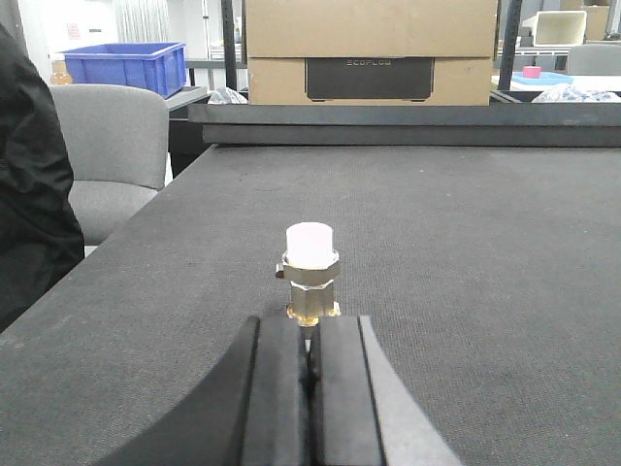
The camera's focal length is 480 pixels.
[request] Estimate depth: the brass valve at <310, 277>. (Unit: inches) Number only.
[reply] 12.6
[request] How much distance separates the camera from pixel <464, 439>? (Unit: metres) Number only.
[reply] 0.274
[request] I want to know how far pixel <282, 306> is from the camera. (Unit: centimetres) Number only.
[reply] 40.5
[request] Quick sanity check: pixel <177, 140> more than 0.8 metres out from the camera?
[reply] yes
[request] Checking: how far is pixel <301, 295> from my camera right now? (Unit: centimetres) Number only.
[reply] 32.8
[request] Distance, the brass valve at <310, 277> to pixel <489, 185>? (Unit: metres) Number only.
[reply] 0.470
